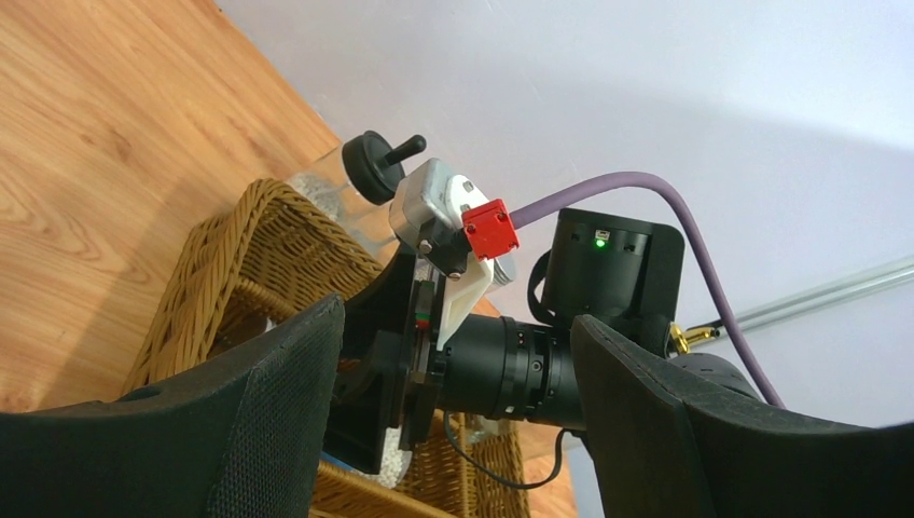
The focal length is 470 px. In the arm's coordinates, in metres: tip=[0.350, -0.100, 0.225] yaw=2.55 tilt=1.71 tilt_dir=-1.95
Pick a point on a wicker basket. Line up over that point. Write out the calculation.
Wicker basket: at (271, 256)
Going straight down, the gripper lands at: (78, 498)
Offset right in the image: about 0.010 m
Offset up in the image: about 0.202 m
Image right, in the arm's axes = (cos(yaw), sin(yaw)) = (cos(2.55), sin(2.55)) = (-0.830, 0.558)
Image up, in the arm's axes = (-sin(yaw), cos(yaw)) = (-0.558, -0.830)
Move = offset right * image right + offset up * image up = 0.010 * (-0.830, 0.558) + 0.202 * (-0.558, -0.830) = (-0.121, -0.162) m
Target = tip + move = (0.350, -0.100) + (-0.121, -0.162) = (0.229, -0.262) m
Distance to move = sqrt((-0.121)^2 + (-0.162)^2) = 0.202 m
Lined up before the move (within 0.02 m)? 0.202 >= 0.02, so no
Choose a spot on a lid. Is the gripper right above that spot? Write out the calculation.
Lid: at (372, 159)
Going straight down, the gripper lands at: (78, 498)
Offset right in the image: about 0.002 m
Offset up in the image: about 0.259 m
Image right, in the arm's axes = (cos(yaw), sin(yaw)) = (cos(2.55), sin(2.55)) = (-0.830, 0.558)
Image up, in the arm's axes = (-sin(yaw), cos(yaw)) = (-0.558, -0.830)
Move = offset right * image right + offset up * image up = 0.002 * (-0.830, 0.558) + 0.259 * (-0.558, -0.830) = (-0.146, -0.214) m
Target = tip + move = (0.350, -0.100) + (-0.146, -0.214) = (0.204, -0.314) m
Distance to move = sqrt((-0.146)^2 + (-0.214)^2) = 0.259 m
Lined up (within 0.02 m)? 0.259 >= 0.02, so no
